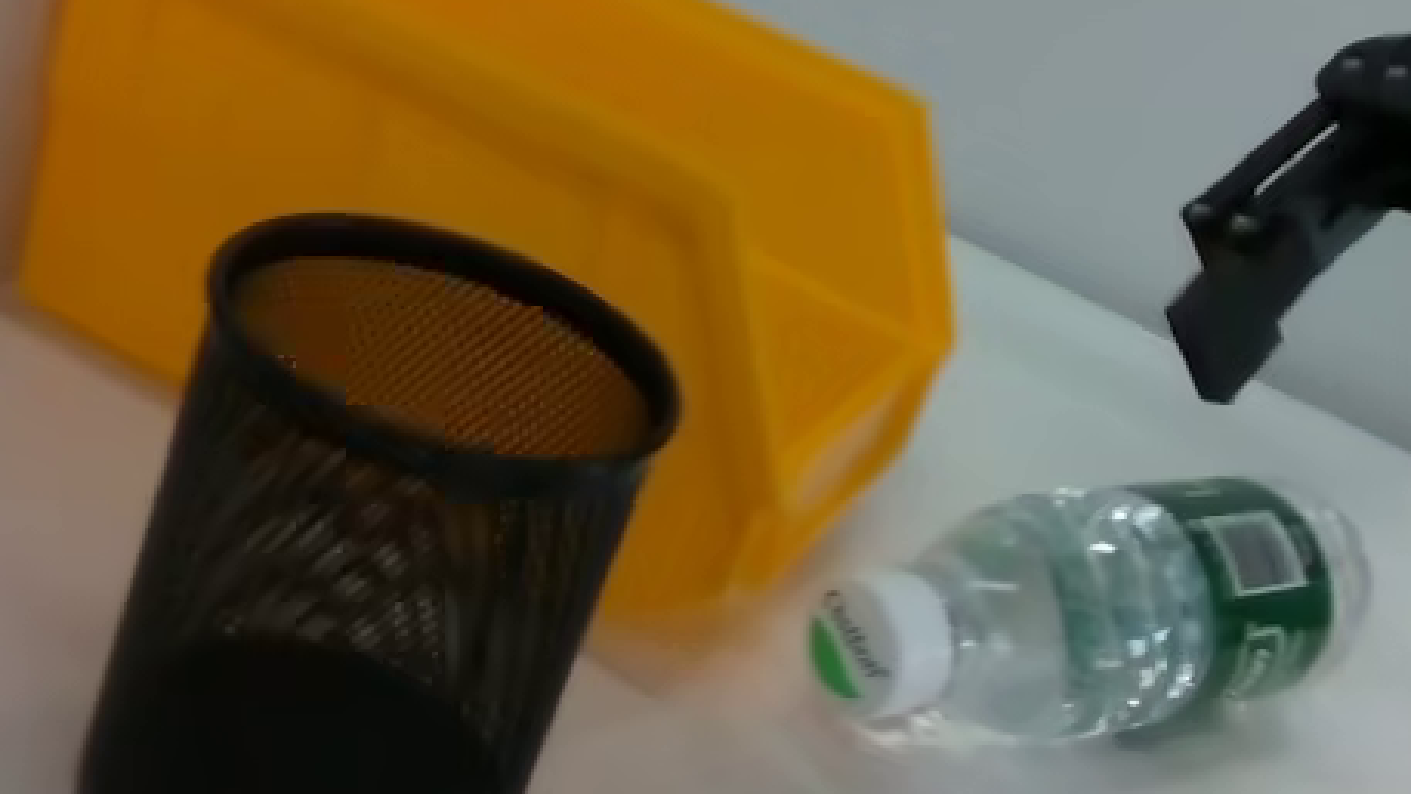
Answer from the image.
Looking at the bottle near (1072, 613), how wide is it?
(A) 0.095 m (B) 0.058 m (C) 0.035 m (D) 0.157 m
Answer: (B)
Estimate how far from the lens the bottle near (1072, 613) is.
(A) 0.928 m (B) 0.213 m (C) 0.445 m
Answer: (C)
